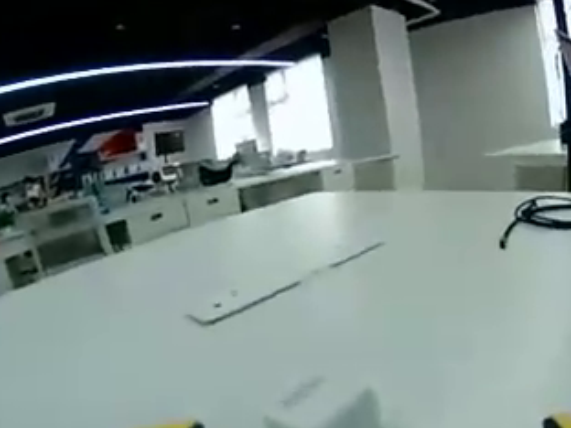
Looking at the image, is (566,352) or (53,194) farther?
(53,194)

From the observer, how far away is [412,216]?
684 mm

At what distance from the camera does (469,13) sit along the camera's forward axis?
4.268m

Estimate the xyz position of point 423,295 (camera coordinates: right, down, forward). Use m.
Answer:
(0.130, 0.077, 0.342)

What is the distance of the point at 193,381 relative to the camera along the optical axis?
0.890ft

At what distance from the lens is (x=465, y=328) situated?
0.263m

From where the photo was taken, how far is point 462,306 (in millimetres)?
302

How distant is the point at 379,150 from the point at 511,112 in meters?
1.789

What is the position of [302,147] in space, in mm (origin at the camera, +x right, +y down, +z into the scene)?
(252, -1044, 5993)

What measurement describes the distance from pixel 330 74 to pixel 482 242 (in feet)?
17.332

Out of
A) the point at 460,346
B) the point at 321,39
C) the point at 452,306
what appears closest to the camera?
the point at 460,346

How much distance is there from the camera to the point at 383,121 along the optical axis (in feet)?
14.328

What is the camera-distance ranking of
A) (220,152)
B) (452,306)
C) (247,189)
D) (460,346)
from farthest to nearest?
1. (220,152)
2. (247,189)
3. (452,306)
4. (460,346)

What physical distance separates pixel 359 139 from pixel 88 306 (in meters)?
4.453

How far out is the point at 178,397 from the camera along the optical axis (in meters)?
0.252

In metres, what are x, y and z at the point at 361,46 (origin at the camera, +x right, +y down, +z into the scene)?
(0.851, -2.095, 4.415)

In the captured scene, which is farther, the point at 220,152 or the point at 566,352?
the point at 220,152

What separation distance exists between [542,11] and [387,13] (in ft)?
6.575

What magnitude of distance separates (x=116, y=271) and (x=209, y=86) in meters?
6.427

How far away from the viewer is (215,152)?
665.7cm

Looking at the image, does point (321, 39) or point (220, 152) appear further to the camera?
point (220, 152)

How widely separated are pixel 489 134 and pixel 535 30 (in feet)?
5.112

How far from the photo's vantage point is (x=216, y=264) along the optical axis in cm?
60.9
